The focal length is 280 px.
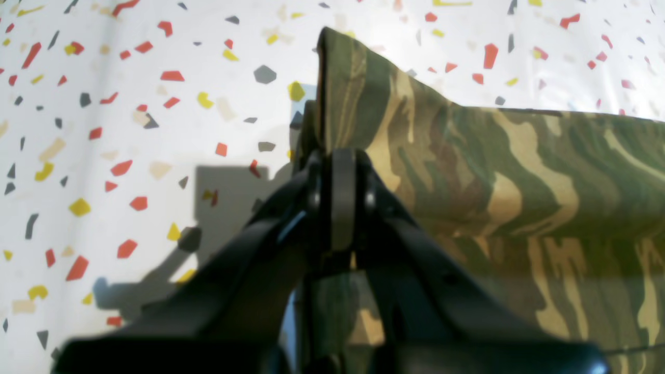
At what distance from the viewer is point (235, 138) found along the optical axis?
0.594 feet

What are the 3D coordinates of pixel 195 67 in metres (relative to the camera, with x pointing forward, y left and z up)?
(0.191, 0.097, 0.083)

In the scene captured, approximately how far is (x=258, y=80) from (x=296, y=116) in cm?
3.7

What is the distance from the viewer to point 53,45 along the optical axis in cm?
19.0

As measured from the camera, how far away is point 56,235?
159 millimetres

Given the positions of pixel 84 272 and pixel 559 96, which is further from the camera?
pixel 559 96

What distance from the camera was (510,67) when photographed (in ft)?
0.706

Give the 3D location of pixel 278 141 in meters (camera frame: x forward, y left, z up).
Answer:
(0.182, 0.039, 0.031)

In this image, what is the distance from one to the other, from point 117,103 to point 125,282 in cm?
11.4

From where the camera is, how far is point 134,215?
0.166m

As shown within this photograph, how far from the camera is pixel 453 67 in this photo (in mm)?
211

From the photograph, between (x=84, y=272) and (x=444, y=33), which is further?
(x=444, y=33)

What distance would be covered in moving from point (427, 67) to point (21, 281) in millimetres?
285

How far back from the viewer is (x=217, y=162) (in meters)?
0.177

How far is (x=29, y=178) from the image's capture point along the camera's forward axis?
0.550 feet

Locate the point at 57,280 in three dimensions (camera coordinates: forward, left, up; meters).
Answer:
(0.152, 0.154, -0.050)

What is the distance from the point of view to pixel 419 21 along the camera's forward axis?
21.8 centimetres

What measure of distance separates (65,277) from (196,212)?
7.6cm

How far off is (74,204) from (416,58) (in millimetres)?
243

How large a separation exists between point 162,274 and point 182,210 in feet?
0.122
